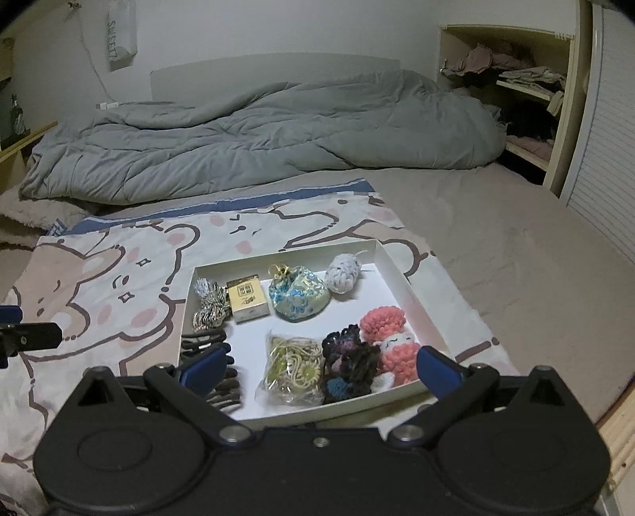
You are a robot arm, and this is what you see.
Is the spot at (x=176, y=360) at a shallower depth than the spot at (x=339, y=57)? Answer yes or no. Yes.
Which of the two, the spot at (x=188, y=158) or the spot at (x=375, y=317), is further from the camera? spot at (x=188, y=158)
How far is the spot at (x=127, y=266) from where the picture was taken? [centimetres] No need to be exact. 52
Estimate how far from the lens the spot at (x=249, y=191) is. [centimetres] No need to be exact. 80
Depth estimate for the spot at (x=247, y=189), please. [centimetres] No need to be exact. 81
